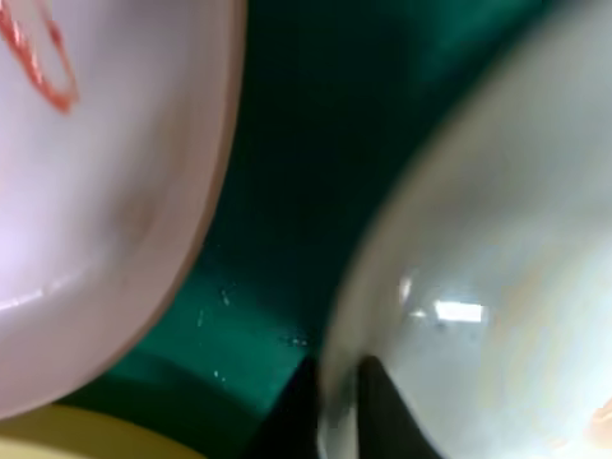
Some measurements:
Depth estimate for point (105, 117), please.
7.8 cm or so.

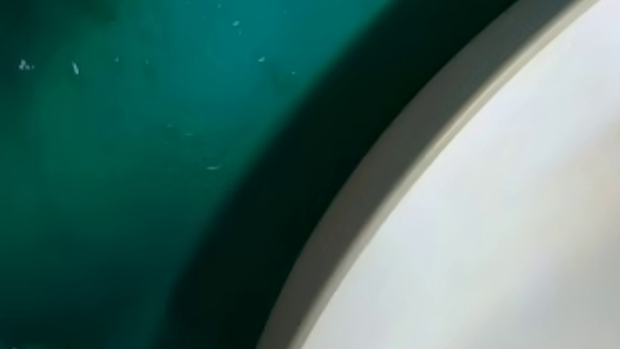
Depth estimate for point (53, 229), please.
8.3 cm or so.

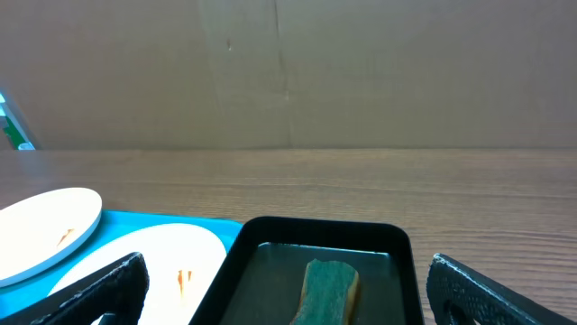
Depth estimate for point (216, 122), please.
66.8 cm or so.

